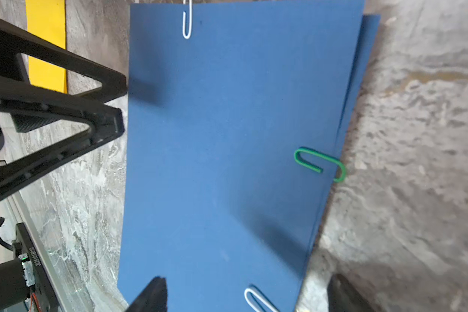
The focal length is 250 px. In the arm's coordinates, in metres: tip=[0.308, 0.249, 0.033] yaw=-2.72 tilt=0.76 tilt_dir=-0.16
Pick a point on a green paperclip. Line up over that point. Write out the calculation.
Green paperclip: pixel (310, 166)
Going straight down, the gripper lands at: (282, 265)
Offset right in the picture ≈ 0.013 m
Offset up in the picture ≈ 0.044 m
Picture right, in the arm's axes = (cos(yaw), sin(yaw)) = (cos(-2.72), sin(-2.72)) = (-0.912, -0.409)
Picture up, in the arm's axes = (-sin(yaw), cos(yaw)) = (0.409, -0.912)
Move = offset right * picture right + offset up * picture up = 0.013 * (-0.912, -0.409) + 0.044 * (0.409, -0.912) = (0.006, -0.045) m
Goal = tip + move = (0.308, 0.249) + (0.006, -0.045) = (0.314, 0.204) m
Length of the move = sqrt(0.006^2 + (-0.045)^2) = 0.045 m
Lined up before the move (within 0.02 m)? 0.045 >= 0.02, so no
